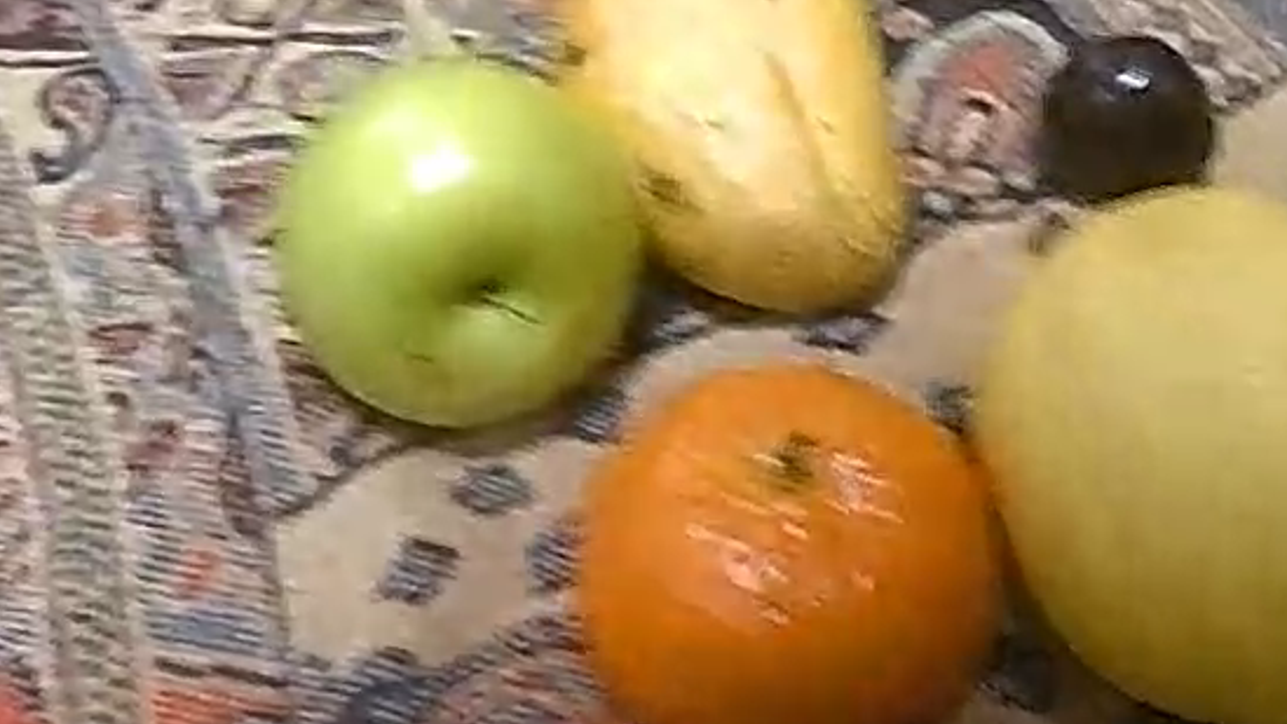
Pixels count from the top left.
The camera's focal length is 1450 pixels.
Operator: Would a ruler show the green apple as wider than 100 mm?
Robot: No.
